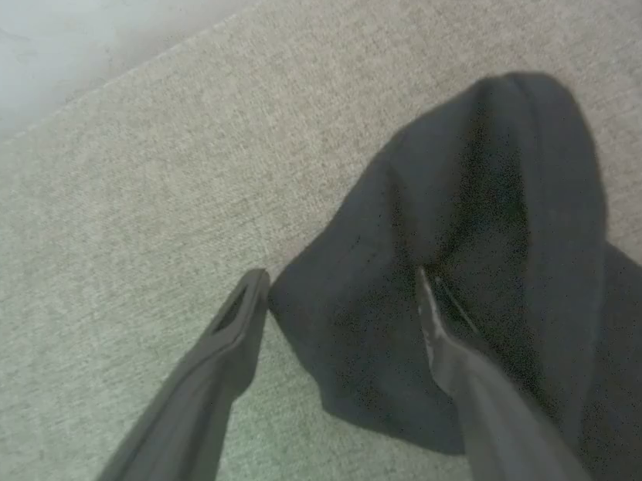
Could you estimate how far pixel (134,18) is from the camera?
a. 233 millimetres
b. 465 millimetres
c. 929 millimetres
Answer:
a.
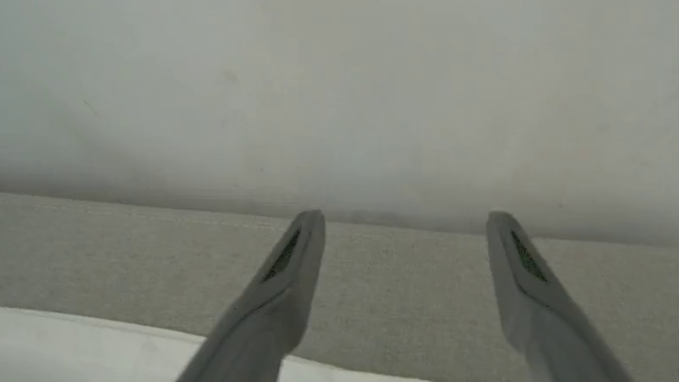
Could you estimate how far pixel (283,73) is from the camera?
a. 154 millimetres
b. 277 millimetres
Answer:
b.
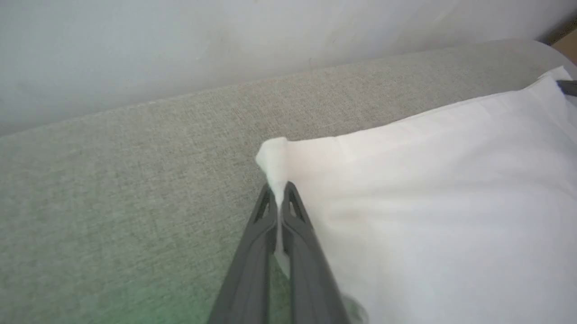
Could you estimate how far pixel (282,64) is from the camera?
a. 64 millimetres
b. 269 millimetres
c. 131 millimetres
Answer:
b.
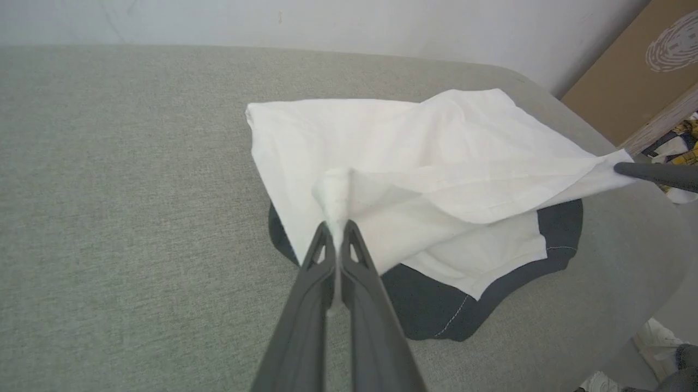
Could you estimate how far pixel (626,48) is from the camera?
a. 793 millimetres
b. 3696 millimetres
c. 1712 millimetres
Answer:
a.
